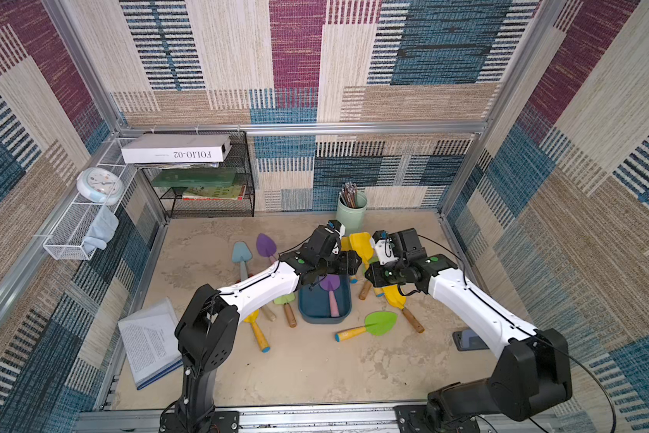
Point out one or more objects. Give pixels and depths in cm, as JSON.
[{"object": "colored pencils bundle", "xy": [349, 193], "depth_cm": 105.2}, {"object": "colourful book on shelf", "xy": [236, 193], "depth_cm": 102.3}, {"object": "white folio box", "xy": [160, 148], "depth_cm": 81.3}, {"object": "green book on shelf", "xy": [165, 177], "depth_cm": 103.0}, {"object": "black wire shelf rack", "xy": [225, 188], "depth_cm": 104.4}, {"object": "green trowel yellow handle", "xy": [377, 323], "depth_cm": 93.0}]
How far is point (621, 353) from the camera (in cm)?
60.2
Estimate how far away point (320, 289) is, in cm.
99.9
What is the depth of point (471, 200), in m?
1.094
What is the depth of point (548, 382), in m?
0.442
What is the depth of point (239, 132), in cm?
93.9
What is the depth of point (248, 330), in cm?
91.7
